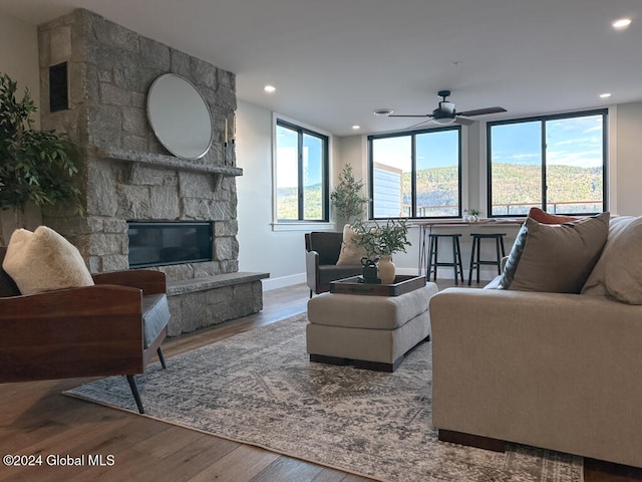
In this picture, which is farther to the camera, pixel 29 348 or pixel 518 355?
pixel 29 348

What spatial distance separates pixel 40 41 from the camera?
3.63 meters

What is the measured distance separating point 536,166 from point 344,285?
5.33 m

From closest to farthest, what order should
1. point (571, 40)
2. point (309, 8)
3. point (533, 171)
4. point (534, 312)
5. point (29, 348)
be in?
point (534, 312), point (29, 348), point (309, 8), point (571, 40), point (533, 171)

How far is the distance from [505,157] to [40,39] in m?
6.28

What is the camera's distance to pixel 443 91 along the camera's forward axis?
5.54 meters

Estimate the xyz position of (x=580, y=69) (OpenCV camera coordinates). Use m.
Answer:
(2.78, -1.83, 4.83)

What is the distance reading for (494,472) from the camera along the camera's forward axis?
157 centimetres

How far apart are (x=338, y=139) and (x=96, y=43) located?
17.4 ft

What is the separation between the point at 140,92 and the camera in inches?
152

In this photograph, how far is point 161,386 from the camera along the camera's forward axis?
2.48 m

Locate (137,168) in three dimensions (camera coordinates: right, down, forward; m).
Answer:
(-1.53, -0.61, 3.77)

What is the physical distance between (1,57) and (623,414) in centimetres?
435

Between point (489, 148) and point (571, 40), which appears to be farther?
point (489, 148)

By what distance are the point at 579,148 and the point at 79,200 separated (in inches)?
262

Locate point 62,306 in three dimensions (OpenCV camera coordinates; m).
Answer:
(-1.16, 0.30, 2.03)

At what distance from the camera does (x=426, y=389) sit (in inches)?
93.5

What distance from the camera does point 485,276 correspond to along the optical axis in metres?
7.12

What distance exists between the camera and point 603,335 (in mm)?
1523

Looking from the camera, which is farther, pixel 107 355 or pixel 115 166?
pixel 115 166

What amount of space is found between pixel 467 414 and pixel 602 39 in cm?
388

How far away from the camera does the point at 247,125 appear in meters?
5.87

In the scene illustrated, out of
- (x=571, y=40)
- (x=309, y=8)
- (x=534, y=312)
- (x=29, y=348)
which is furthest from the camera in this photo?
(x=571, y=40)
